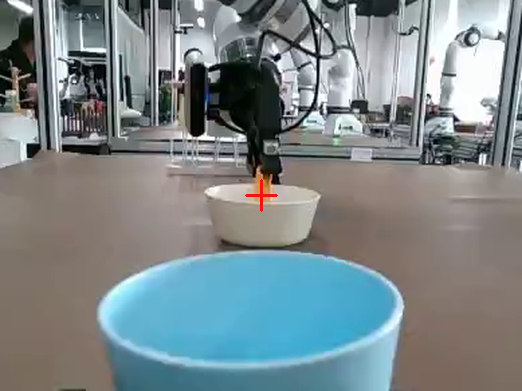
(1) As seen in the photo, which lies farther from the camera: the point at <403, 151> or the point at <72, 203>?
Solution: the point at <403, 151>
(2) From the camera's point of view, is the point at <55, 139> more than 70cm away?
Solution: yep
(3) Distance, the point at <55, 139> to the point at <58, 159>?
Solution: around 12.9cm
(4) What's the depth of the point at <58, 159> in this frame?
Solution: around 118.9cm
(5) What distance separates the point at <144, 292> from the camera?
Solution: around 14.7cm
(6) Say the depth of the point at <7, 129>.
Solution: around 116.2cm
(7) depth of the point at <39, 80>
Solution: around 126.6cm
